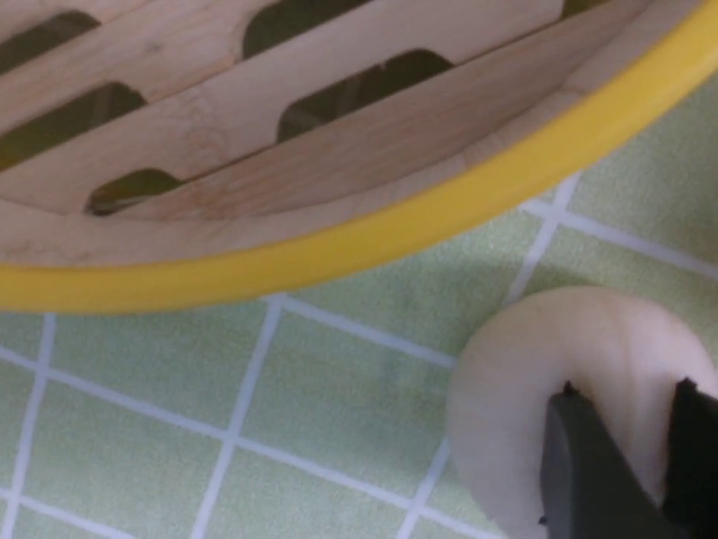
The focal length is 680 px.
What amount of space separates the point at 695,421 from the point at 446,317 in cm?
5.8

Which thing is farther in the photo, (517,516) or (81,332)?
(81,332)

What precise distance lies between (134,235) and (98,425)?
7.8 cm

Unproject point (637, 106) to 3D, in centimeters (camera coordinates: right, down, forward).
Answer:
(2.9, -1.7, 7.0)

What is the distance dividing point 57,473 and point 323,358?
78 millimetres

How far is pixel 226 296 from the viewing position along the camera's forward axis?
0.280 feet

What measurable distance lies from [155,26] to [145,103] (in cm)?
1.3

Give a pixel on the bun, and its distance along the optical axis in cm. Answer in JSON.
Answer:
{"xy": [541, 373], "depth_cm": 11.8}

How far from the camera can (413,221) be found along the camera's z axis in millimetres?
79

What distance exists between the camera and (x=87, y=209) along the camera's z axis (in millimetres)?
121

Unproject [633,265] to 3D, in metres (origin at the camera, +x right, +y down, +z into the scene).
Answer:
(0.057, -0.001, 0.142)

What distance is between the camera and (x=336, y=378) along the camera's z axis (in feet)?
0.511

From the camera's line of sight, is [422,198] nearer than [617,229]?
Yes

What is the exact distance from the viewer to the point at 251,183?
115mm

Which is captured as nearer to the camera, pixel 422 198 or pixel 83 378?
pixel 422 198

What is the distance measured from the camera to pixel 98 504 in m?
0.174

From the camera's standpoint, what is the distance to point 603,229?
13.9cm

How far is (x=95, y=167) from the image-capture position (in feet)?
0.388
